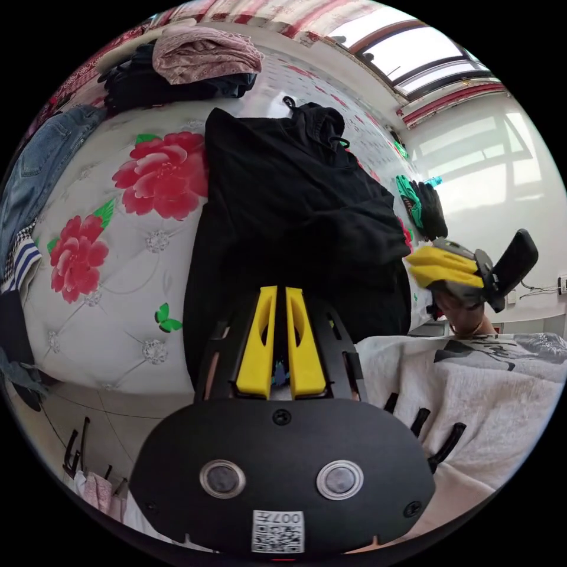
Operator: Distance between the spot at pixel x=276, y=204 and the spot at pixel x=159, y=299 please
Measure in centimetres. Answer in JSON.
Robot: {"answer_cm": 20.2}
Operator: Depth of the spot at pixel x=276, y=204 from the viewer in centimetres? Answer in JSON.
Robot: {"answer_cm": 22.7}
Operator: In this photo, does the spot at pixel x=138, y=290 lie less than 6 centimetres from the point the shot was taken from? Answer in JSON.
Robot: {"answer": false}
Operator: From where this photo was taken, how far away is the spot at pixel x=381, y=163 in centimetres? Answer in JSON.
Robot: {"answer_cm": 58.8}
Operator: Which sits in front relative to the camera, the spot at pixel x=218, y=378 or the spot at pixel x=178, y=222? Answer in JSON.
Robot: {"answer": "spot at pixel x=218, y=378"}
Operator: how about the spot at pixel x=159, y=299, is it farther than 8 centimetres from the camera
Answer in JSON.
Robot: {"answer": true}
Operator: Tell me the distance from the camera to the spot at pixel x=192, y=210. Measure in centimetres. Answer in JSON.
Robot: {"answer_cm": 19.0}
